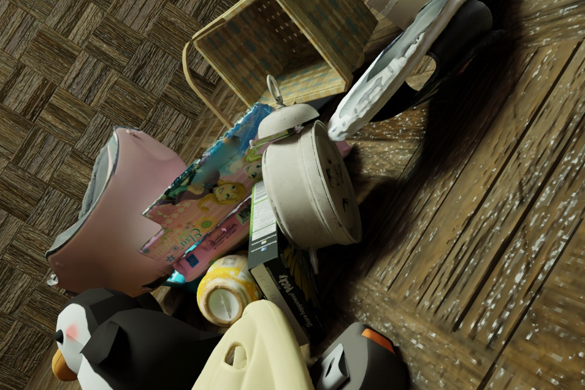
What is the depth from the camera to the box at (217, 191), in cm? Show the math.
Opposite edges: (273, 107), (149, 258)
Actual size across the view ≈ 20.5 cm
Size in the image = √((273 − 149)² + (258 − 107)²) = 195 px
Focal length ≈ 560 px
Distance = focal length × actual size / size in the image = 560 × 20.5 / 195 = 58.9 cm
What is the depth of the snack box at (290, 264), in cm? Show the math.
Opposite edges: (258, 182), (314, 344)
Actual size across the view ≈ 14.7 cm
Size in the image = √((314 − 258)² + (344 − 182)²) = 171 px
Distance = focal length × actual size / size in the image = 560 × 14.7 / 171 = 48.1 cm
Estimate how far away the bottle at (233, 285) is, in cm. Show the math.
Opposite edges: (197, 305), (247, 259)
Actual size across the view ≈ 7.2 cm
Size in the image = √((247 − 197)² + (305 − 259)²) = 68 px
Distance = focal length × actual size / size in the image = 560 × 7.2 / 68 = 59.3 cm
